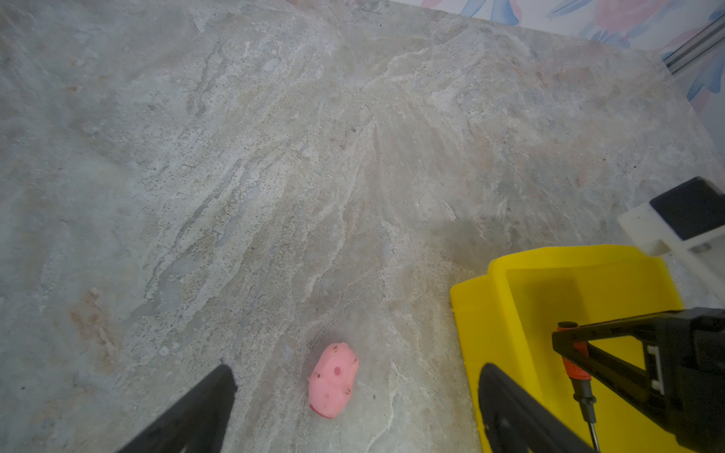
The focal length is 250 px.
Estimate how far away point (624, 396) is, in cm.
17.7
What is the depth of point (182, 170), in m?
0.221
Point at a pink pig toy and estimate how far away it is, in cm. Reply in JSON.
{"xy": [330, 379], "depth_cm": 17.3}
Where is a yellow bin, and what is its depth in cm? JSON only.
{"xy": [585, 285], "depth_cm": 26.9}
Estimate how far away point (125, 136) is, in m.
0.220
